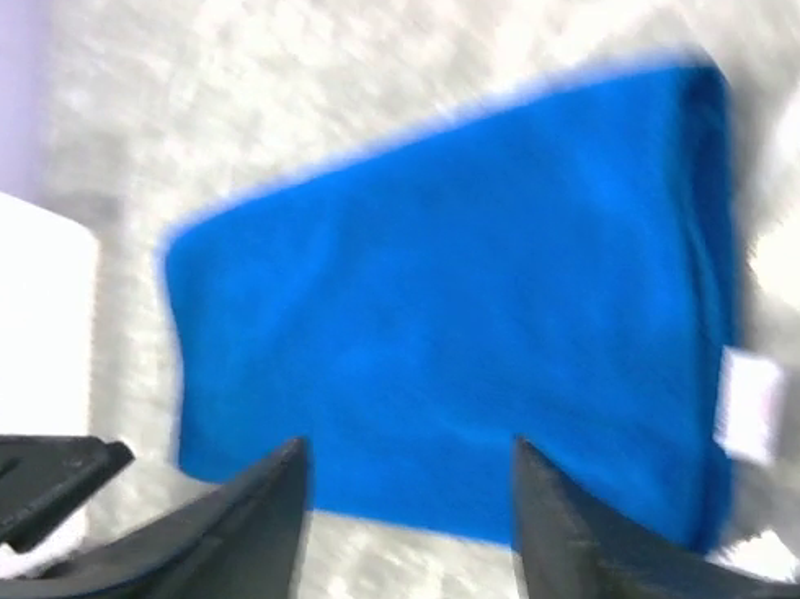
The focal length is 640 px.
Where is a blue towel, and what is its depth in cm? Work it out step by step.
Location: (513, 273)
Edges: (445, 132), (460, 535)
Size in pixels = √((460 − 445)² + (535 − 132)²) = 403 px
Real size ≈ 15.3 cm
Distance from the camera = focal length × real size / size in pixels = 640 × 15.3 / 403 = 24.3 cm
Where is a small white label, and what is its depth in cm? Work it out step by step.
Location: (750, 408)
Edges: (743, 459), (756, 356)
Size in pixels = √((756 − 743)² + (459 − 356)²) = 104 px
Real size ≈ 2.9 cm
Distance from the camera = focal length × real size / size in pixels = 640 × 2.9 / 104 = 17.8 cm
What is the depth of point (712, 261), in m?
0.177
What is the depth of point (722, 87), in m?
0.176
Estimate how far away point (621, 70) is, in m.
0.190
